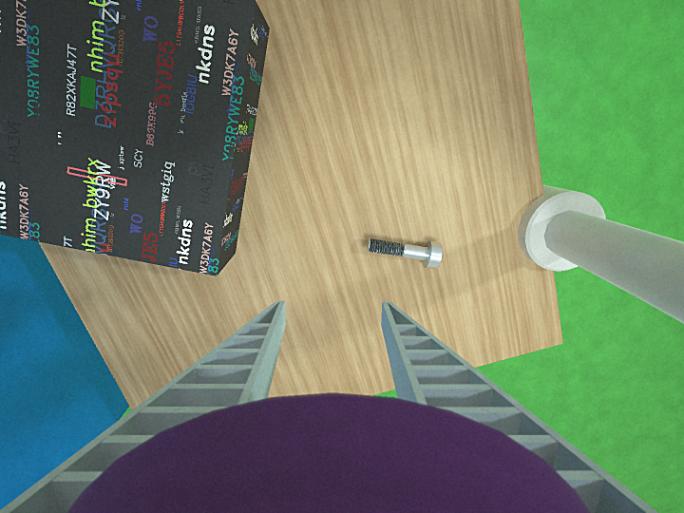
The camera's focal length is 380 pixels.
The straight-line distance between the spot at (516, 361) and the box near (129, 125) is 1.40 m.
The Euclidean distance from the spot at (378, 250) to the bolt near (409, 251) measures 0.03 m.
The spot at (516, 361) appears at a camera distance of 1.35 m.
Measured in 3D, the distance from the spot at (270, 338) to the spot at (22, 204) is 0.34 m.
Of the two, the bolt near (409, 251) and the box near (129, 125), the one nearest the camera is the box.
Relative to the camera, the spot at (514, 185) is deeper than the spot at (270, 338) by 0.30 m.
Of the spot at (22, 204) and the spot at (582, 282), the one with the larger depth is the spot at (582, 282).
